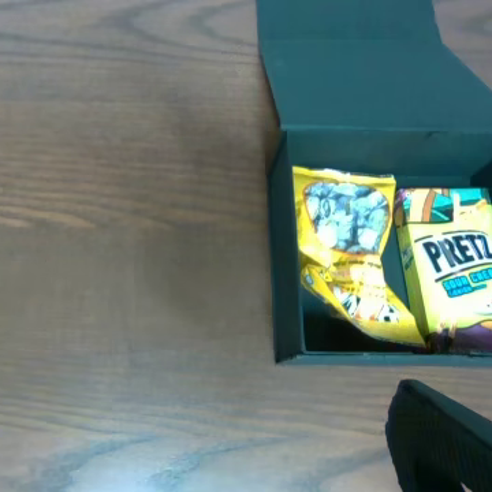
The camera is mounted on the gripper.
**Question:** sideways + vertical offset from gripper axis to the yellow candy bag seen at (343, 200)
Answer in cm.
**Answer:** 14.1 right, 6.1 down

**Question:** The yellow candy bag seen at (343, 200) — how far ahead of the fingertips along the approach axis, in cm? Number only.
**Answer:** 29.3

